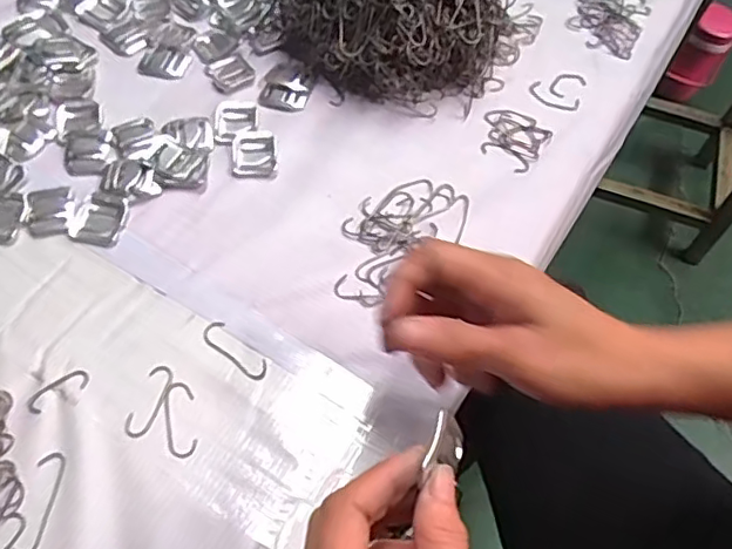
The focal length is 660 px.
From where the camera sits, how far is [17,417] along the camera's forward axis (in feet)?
1.184

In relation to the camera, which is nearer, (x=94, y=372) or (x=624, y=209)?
(x=94, y=372)

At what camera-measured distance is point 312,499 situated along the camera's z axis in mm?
348

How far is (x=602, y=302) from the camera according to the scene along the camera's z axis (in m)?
1.497

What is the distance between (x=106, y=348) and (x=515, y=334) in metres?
0.240

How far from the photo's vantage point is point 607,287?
1469mm

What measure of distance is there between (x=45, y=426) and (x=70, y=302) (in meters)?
0.076

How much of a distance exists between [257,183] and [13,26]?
244 mm

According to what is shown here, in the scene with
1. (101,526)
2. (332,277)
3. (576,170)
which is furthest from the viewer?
(576,170)

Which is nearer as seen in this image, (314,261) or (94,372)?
(94,372)

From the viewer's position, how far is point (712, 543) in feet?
1.376

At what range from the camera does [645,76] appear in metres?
0.539

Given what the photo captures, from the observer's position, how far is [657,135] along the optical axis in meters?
1.560

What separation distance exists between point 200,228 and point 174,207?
25mm

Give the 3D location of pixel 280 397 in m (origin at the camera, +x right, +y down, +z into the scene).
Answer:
(-0.049, 0.070, 0.375)

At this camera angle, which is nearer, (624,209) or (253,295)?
(253,295)

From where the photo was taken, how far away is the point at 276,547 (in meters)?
0.333

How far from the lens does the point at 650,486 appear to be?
0.456m

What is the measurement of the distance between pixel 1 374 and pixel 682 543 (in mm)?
430

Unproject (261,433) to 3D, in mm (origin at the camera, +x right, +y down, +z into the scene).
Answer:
(-59, 89, 366)

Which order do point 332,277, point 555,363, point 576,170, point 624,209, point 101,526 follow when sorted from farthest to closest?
1. point 624,209
2. point 576,170
3. point 332,277
4. point 101,526
5. point 555,363

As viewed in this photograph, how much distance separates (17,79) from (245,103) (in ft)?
0.546

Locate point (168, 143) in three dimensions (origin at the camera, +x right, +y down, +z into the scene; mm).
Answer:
(-137, -91, 455)
